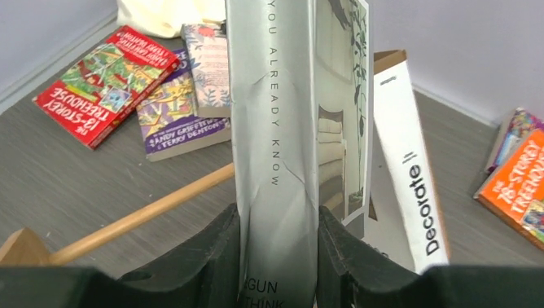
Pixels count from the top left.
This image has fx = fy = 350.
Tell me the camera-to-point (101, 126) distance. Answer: ~53.3cm
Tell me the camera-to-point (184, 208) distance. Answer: ~49.6cm
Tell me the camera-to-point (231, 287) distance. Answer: ~11.4cm
